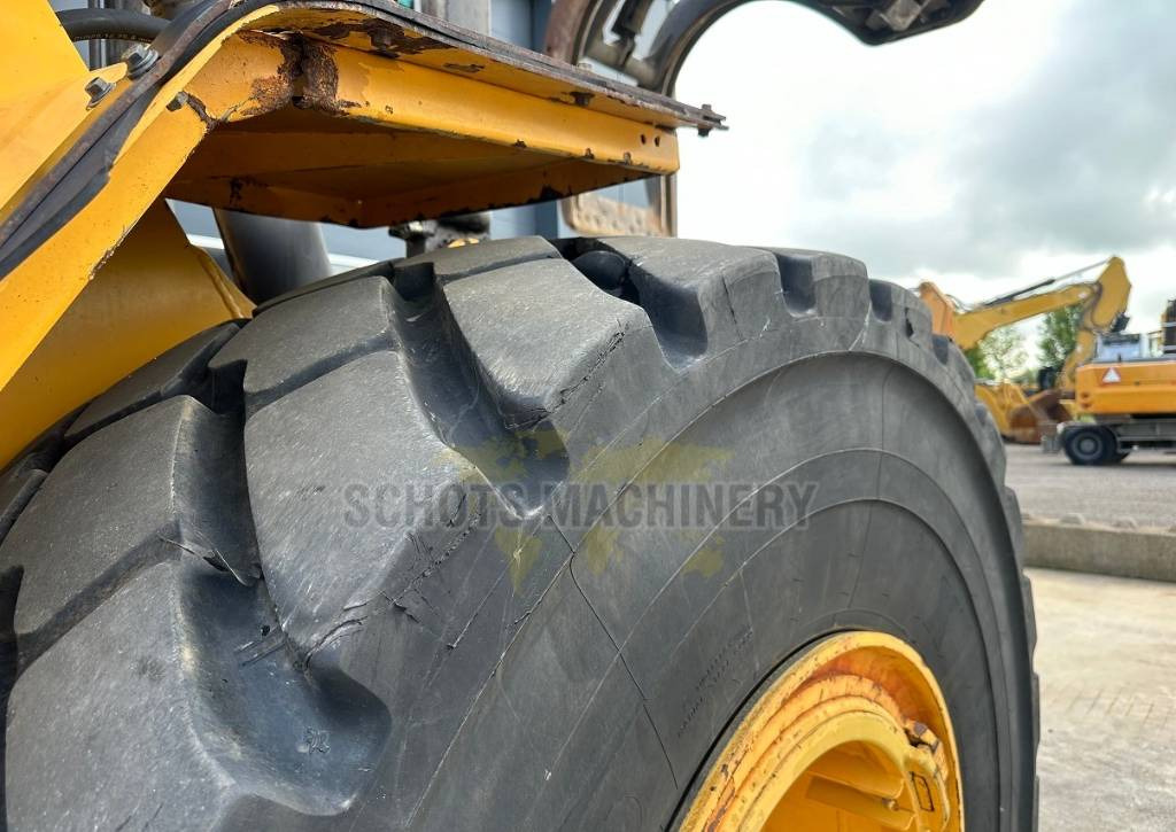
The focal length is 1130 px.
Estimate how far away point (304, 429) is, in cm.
129.0
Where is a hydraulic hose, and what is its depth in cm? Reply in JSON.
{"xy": [110, 25], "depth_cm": 176.8}
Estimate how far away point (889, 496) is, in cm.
185.4
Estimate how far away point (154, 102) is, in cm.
120.2
